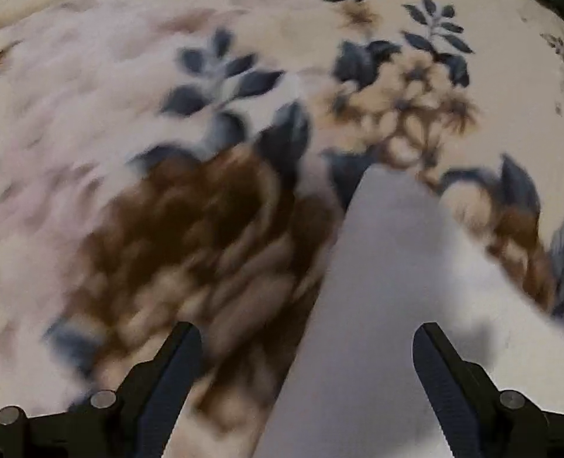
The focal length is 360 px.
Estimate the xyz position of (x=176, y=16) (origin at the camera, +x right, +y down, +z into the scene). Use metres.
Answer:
(-0.067, -0.131, 0.186)

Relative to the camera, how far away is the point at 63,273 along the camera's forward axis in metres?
0.161

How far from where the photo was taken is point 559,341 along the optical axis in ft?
0.588

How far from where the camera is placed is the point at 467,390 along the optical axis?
0.074 metres

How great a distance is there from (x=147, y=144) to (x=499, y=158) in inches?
8.57

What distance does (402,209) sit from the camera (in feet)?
0.607

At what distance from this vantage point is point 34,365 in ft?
0.491

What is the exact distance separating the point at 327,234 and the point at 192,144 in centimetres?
8.4

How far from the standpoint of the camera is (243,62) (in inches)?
7.39

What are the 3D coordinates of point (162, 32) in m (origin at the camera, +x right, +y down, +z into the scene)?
(-0.074, -0.118, 0.184)

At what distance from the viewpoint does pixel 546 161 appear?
8.12 inches

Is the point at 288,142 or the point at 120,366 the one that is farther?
the point at 288,142

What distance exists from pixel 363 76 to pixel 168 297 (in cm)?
16.6

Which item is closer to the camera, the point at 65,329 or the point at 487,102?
the point at 65,329

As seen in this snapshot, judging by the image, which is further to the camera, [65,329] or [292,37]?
[292,37]

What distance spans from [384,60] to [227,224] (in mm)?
141

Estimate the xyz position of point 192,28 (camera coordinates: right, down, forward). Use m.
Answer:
(-0.056, -0.120, 0.186)

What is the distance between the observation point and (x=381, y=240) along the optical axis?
181 millimetres

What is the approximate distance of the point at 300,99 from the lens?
189mm

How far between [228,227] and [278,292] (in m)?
0.041

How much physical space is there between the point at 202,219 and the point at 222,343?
0.062 meters
